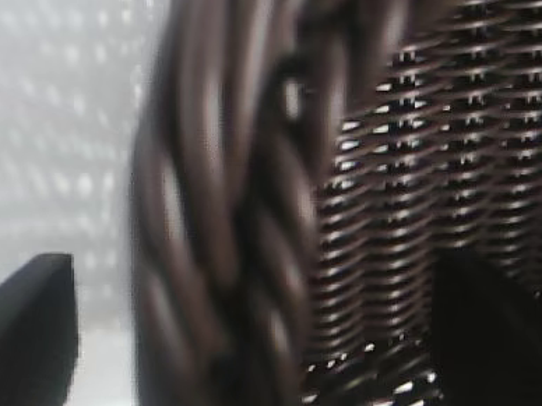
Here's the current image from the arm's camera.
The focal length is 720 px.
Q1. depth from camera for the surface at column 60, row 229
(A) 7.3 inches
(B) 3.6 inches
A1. (A) 7.3 inches

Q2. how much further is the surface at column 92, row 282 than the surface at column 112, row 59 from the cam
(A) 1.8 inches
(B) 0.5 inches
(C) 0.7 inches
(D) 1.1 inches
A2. (D) 1.1 inches

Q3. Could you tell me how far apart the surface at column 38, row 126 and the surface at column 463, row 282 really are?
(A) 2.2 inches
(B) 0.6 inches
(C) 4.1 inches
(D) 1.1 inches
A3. (C) 4.1 inches

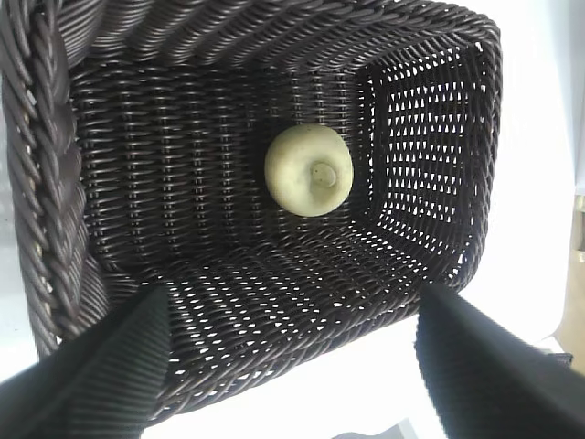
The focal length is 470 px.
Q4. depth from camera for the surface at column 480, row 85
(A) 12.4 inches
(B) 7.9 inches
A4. (A) 12.4 inches

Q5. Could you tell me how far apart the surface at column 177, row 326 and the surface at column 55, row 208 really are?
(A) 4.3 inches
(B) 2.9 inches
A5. (A) 4.3 inches

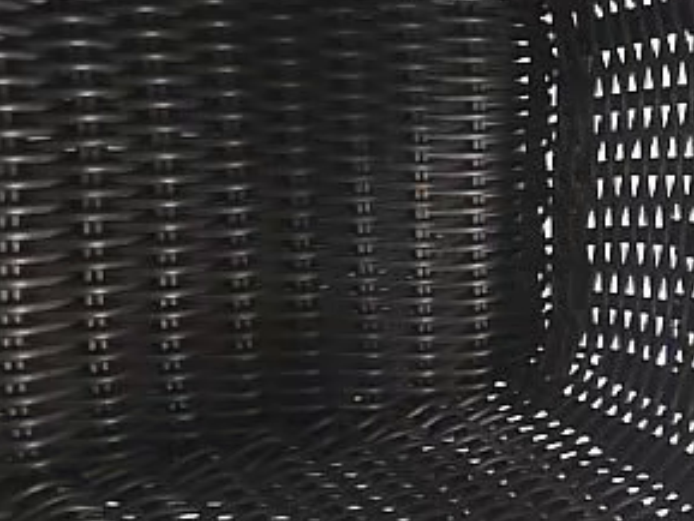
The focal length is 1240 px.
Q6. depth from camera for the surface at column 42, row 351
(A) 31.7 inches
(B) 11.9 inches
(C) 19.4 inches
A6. (B) 11.9 inches

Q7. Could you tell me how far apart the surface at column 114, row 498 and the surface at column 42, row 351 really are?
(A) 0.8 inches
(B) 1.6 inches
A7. (B) 1.6 inches

